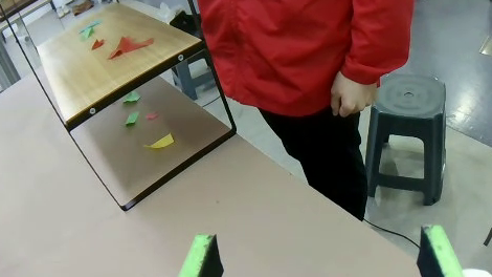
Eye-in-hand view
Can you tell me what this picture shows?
A gripper with green-tipped fingers faces a pale tabletop holding a two-tier wooden shelf scattered with colourful scraps, while a person in a red jacket stands beside it near a grey stool.

How broad is the dark stool near (408, 132)? No need to be exact.
28 cm

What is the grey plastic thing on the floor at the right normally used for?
It is a stool, normally used for sitting on.

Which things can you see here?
Wooden shelves, colourful scraps, a table, a person, a stool, green-tipped gripper fingers

In three-dimensional space, how far apart are the shelf near (105, 59) and the dark stool near (408, 132)? No need to be exact.
104 cm

What's the real length of the dark stool near (408, 132), longest dimension? No need to be exact.
44 cm

